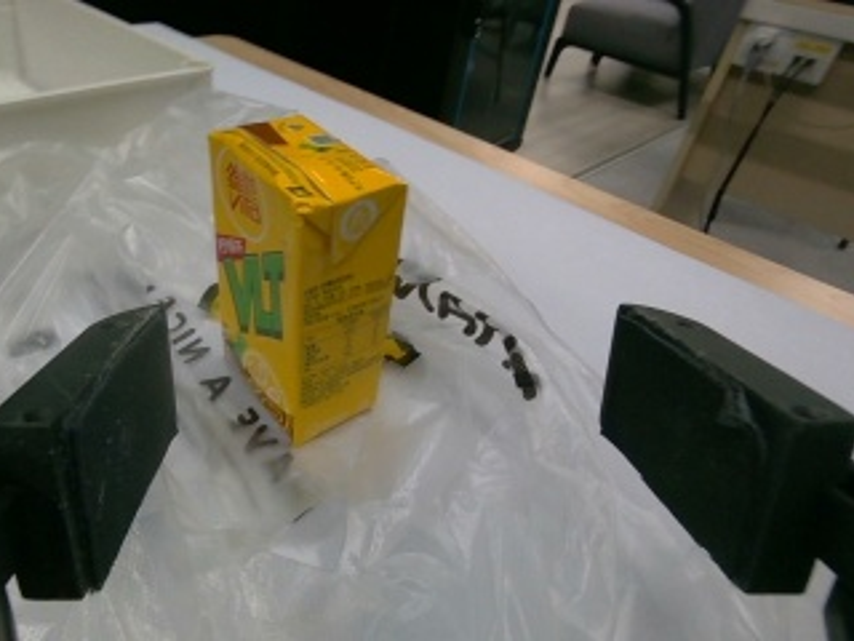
The vector from the carton at column 308, row 273 to the bag at column 420, row 532 has a length of 98 mm.
By my estimate, the bag is 202 mm from the camera.
At its longest, the carton measures roughly 121 mm.
From where the picture was taken, the carton is about 181 mm away.
